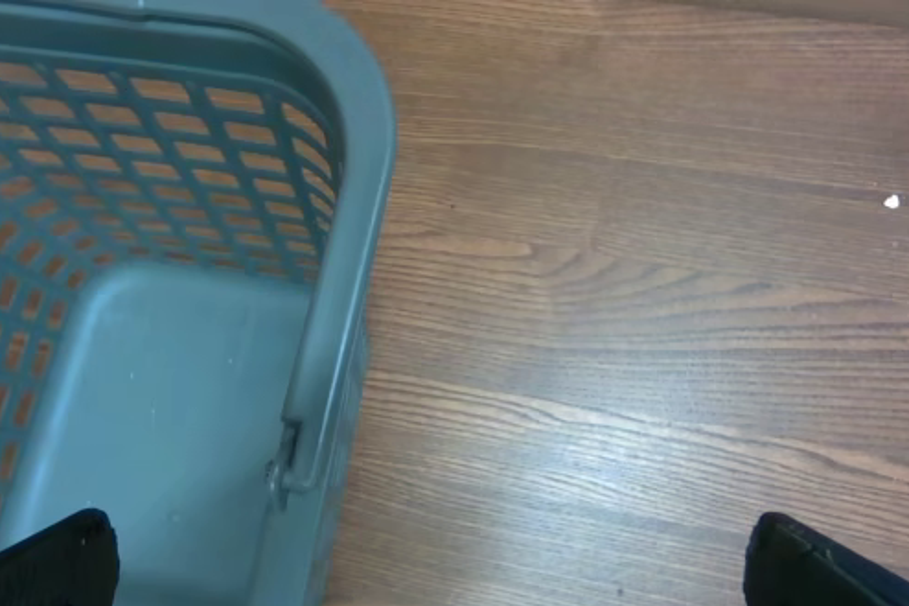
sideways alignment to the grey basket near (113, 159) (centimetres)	left: 17
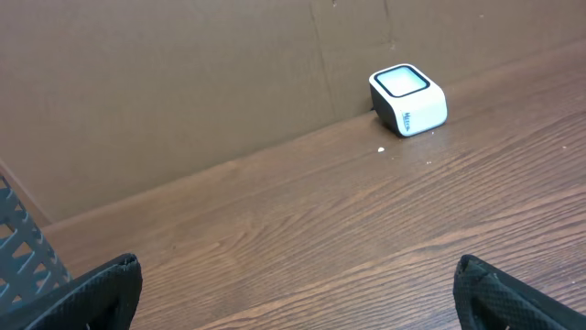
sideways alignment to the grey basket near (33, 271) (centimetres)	left: 21
